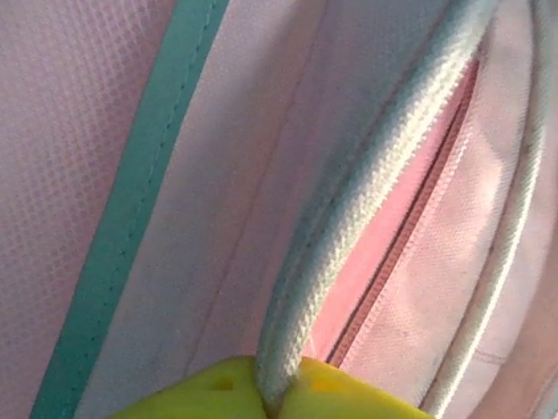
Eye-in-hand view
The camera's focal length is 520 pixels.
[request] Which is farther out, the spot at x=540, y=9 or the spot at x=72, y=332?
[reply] the spot at x=540, y=9
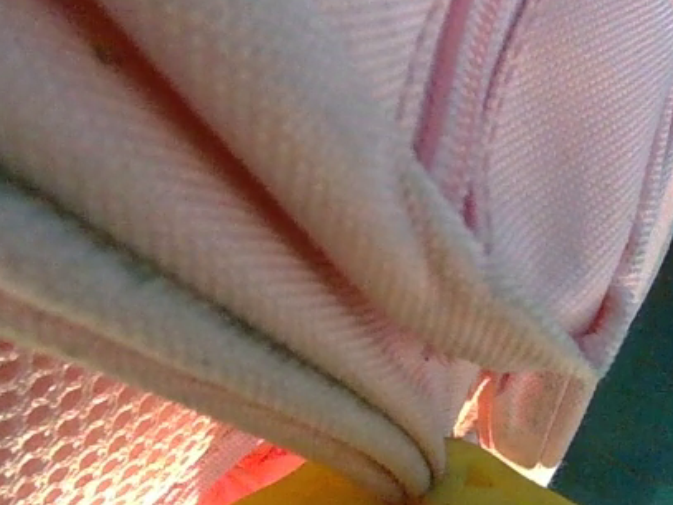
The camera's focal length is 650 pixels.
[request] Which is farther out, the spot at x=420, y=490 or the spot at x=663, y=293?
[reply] the spot at x=663, y=293
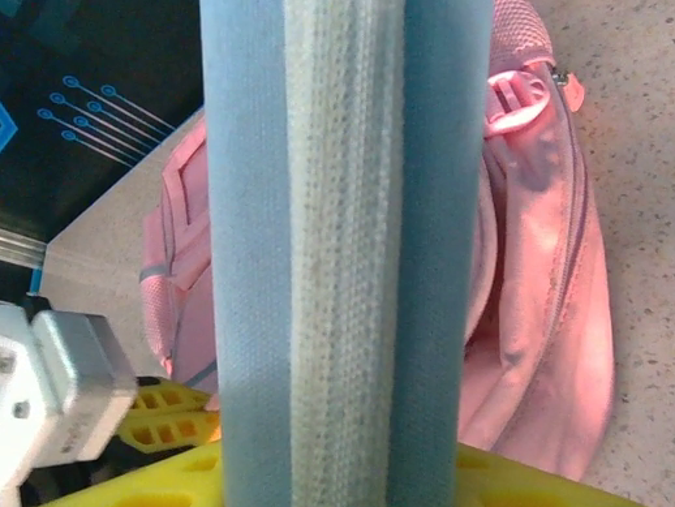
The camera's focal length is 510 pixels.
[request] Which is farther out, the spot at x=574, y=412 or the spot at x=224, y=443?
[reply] the spot at x=574, y=412
